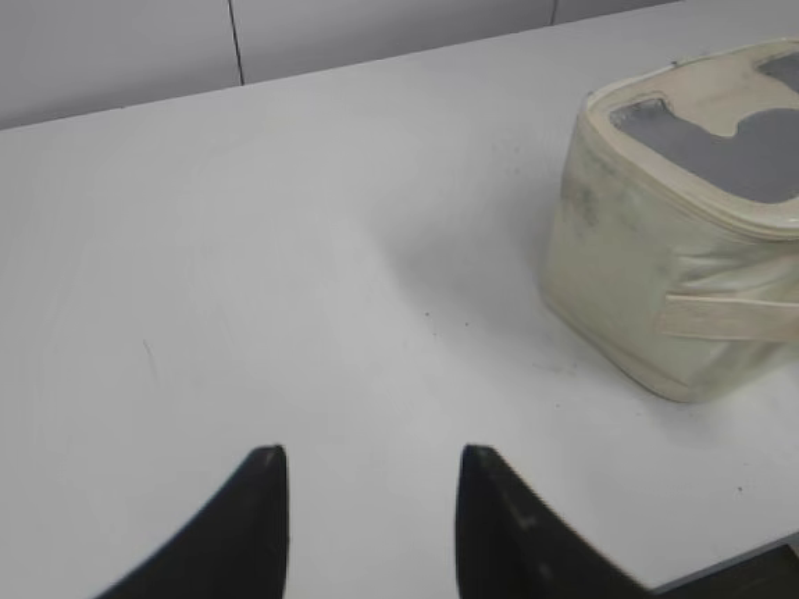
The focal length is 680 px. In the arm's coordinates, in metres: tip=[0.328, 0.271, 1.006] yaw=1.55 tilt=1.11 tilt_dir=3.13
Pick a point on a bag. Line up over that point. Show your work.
Bag: pixel (674, 235)
Going straight down, the gripper lands: below the image
Error right in the image ≈ 0.154 m
Error up in the image ≈ 0.203 m
Image right, in the arm's axes = (cos(yaw), sin(yaw)) = (cos(1.55), sin(1.55)) = (0.021, 1.000)
Image up, in the arm's axes = (-sin(yaw), cos(yaw)) = (-1.000, 0.021)
Move = error right × image right + error up × image up = 0.154 × (0.021, 1.000) + 0.203 × (-1.000, 0.021) = (-0.200, 0.158) m
Goal = tip + move = (0.328, 0.271) + (-0.200, 0.158) = (0.128, 0.429) m
Length of the move = √((-0.200)² + 0.158²) = 0.255 m
Lined up to begin with (within 0.02 m)? 0.255 ≥ 0.02, so no
